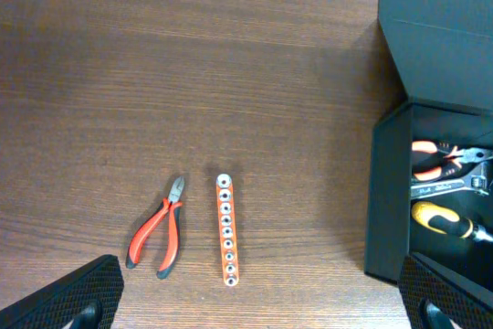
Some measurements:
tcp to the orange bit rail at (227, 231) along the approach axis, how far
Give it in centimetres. 18.9 centimetres or so.
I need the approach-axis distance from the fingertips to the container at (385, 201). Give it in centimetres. Approx. 20.2 centimetres.
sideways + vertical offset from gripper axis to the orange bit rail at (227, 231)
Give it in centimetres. The gripper should go 3.8 centimetres to the left and 13.6 centimetres down.
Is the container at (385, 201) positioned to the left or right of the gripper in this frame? right
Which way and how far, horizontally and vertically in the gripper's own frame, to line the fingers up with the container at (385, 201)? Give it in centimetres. To center the container at (385, 201) on the tool axis, the gripper moves 13.4 centimetres to the right and 10.5 centimetres down.
